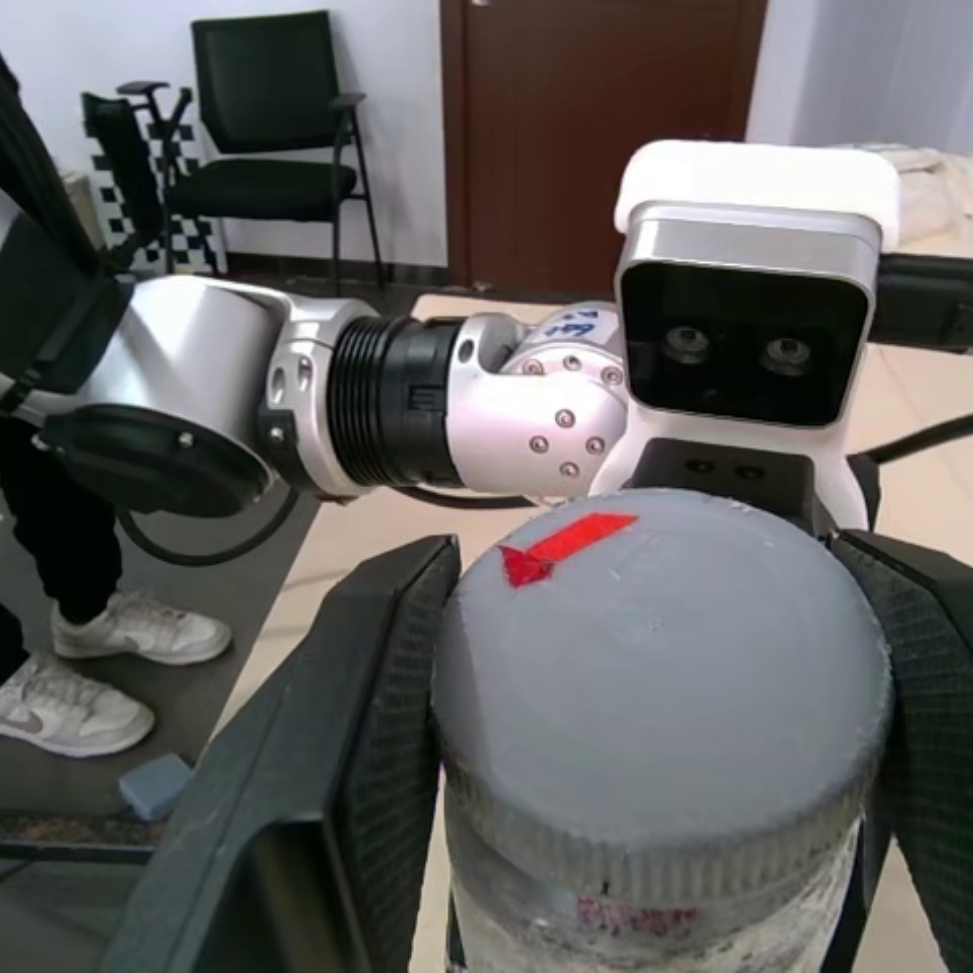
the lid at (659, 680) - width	4.5 cm
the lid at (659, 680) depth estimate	7.6 cm
